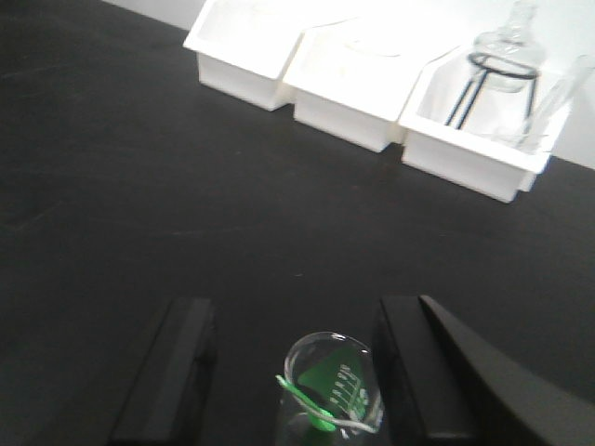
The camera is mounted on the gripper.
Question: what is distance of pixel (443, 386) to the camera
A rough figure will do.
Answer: around 86 mm

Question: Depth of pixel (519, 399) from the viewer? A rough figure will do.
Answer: around 71 mm

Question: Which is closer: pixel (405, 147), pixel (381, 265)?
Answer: pixel (381, 265)

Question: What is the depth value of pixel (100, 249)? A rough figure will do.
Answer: around 355 mm

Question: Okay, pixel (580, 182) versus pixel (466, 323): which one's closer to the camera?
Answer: pixel (466, 323)

